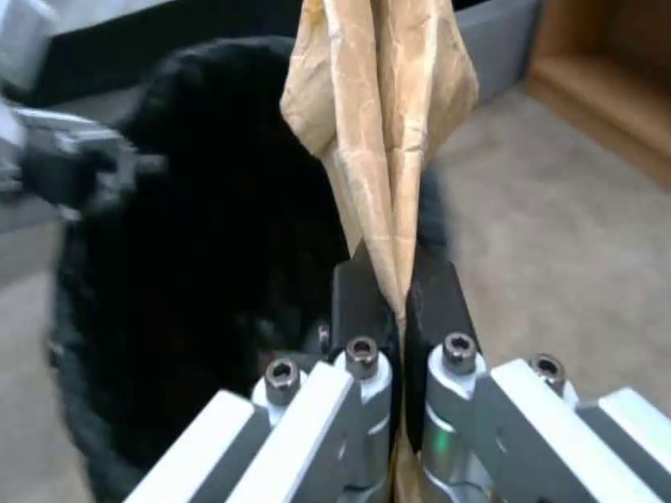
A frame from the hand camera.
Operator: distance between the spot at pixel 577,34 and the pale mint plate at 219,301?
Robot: I can't tell, because I don't see any pale mint plate.
Operator: Distance, the spot at pixel 569,108 to the spot at pixel 0,485?
Robot: 45.5in
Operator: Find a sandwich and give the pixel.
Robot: I don't see any sandwich in this image.
Operator: what is distance of the spot at pixel 456,81 to the camera
Robot: 5.5in
